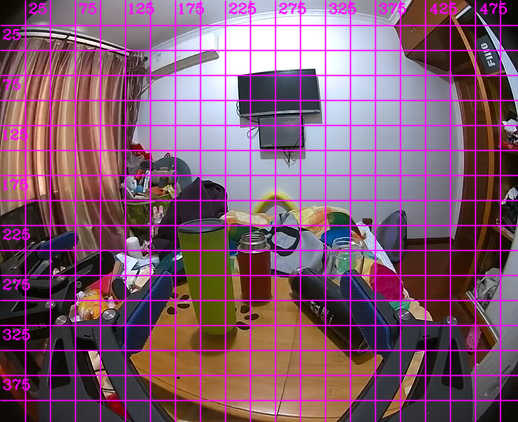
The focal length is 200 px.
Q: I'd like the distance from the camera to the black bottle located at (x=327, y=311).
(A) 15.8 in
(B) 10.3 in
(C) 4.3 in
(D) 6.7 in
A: B
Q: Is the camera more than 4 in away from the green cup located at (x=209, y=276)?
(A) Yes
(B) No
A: A
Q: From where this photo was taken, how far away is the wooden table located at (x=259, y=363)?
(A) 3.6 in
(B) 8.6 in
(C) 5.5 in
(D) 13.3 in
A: B
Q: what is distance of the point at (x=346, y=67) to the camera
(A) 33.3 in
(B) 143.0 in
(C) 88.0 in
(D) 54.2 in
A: D
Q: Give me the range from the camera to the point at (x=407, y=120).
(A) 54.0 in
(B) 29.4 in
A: A
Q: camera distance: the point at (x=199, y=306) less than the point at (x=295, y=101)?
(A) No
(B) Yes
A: B
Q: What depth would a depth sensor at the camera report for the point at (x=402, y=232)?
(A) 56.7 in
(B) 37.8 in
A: A
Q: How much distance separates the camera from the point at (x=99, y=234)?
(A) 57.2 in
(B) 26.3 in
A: A
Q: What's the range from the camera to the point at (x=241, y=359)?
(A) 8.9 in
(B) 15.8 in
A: A
